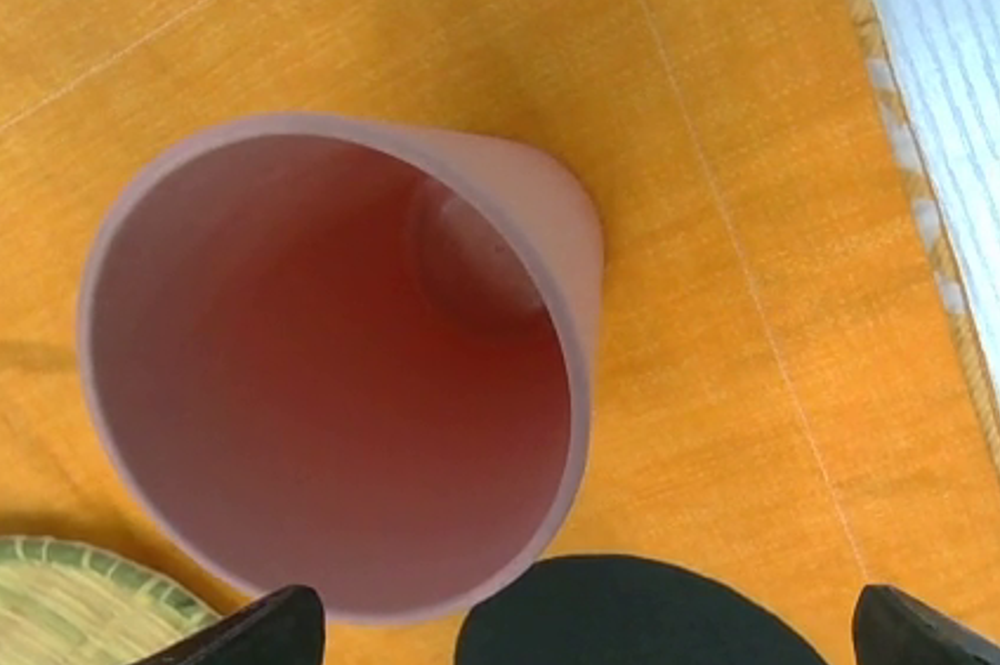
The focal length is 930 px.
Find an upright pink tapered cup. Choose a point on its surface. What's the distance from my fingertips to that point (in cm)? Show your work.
Where the fingertips would meet: at (585, 598), depth ~ 14.9 cm
Upright pink tapered cup: at (338, 359), depth ~ 21.5 cm
Forward = object depth - fingertip depth = 21.5 - 14.9 = 6.6 cm
Right of the fingertips ~ -5.9 cm
Down from the fingertips ~ -4.6 cm
Straight-line distance = sqrt(forward**2 + right**2 + down**2) = sqrt(6.6**2 + (-5.9)**2 + (-4.6)**2) = 10.0 cm
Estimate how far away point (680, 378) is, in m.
0.272
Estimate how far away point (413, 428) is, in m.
0.220
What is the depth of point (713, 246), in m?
0.256
